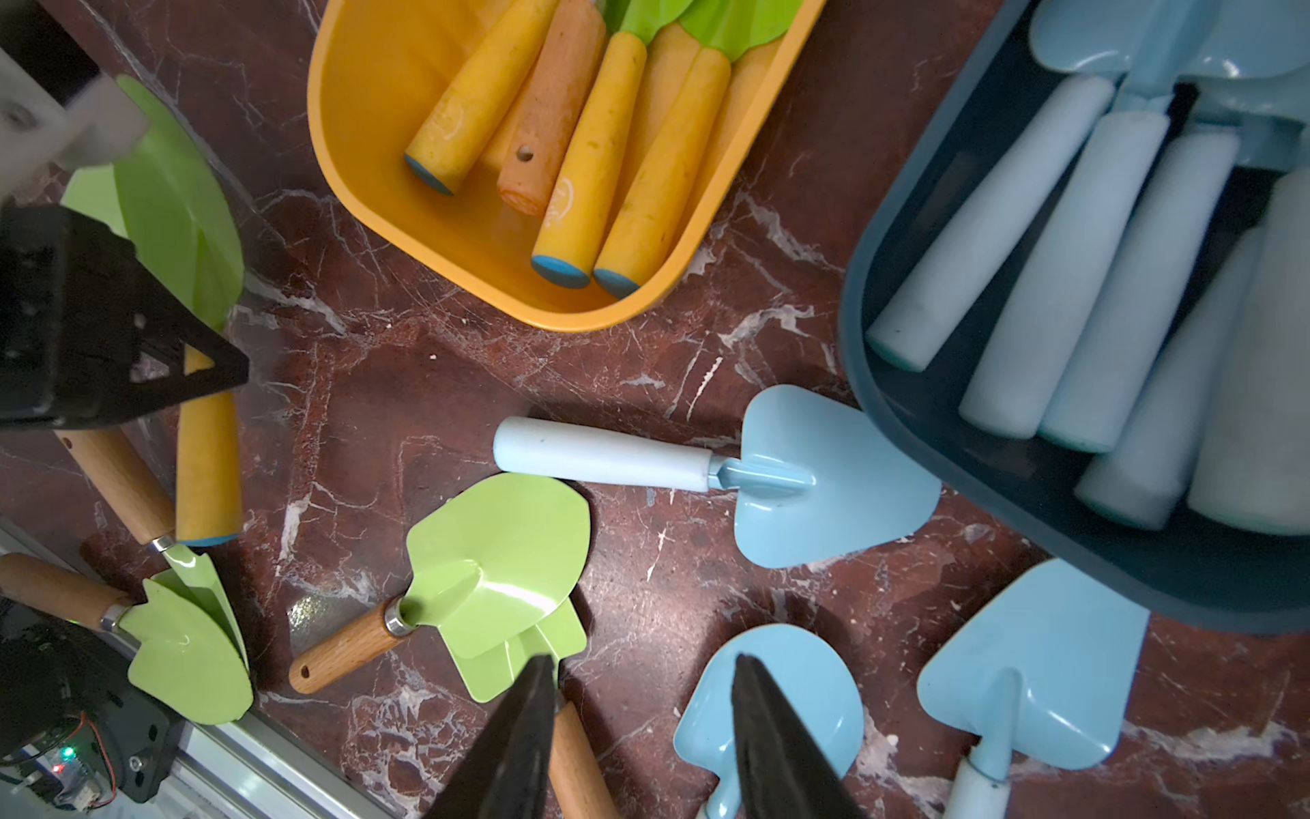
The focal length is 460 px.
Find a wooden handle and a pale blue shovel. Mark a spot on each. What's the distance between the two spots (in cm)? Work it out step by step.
Wooden handle: pixel (102, 450), depth ≈ 26.8 cm
Pale blue shovel: pixel (1030, 678), depth ≈ 19.5 cm
Offset in the image plane ≈ 48.9 cm
Depth offset = 26.8 - 19.5 = 7.3 cm
Distance = √(offset in the image plane² + depth offset²) = √(48.9² + 7.3²) = 49.4 cm
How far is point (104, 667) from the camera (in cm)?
29.7
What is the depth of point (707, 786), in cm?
23.3
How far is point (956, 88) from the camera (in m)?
0.134
